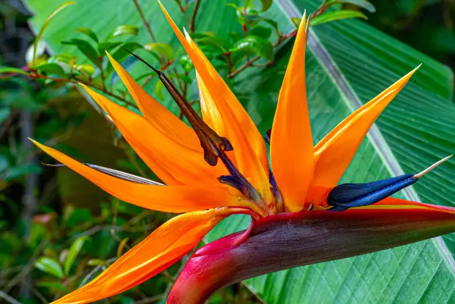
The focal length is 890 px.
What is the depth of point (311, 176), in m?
0.38
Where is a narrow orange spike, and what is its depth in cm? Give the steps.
Position in the image: (156, 192)
Edges: (31, 139), (257, 209)
Apparent span = sqrt((257 - 31)^2 + (209 - 139)^2) = 237 px
True span ≈ 10.0 cm
Depth = focal length * true span / apparent span = 890 * 10.0 / 237 = 37.6 cm
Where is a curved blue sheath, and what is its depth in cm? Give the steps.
Position in the image: (366, 192)
Edges: (327, 202), (418, 179)
Apparent span = sqrt((418 - 327)^2 + (202 - 179)^2) = 94 px
True span ≈ 3.9 cm
Depth = focal length * true span / apparent span = 890 * 3.9 / 94 = 36.9 cm
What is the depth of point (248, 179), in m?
0.40
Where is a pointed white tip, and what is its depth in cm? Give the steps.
Position in the image: (431, 167)
Edges: (413, 177), (453, 155)
Apparent span = sqrt((453 - 413)^2 + (177 - 155)^2) = 46 px
True span ≈ 1.9 cm
Depth = focal length * true span / apparent span = 890 * 1.9 / 46 = 36.8 cm
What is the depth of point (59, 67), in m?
0.54
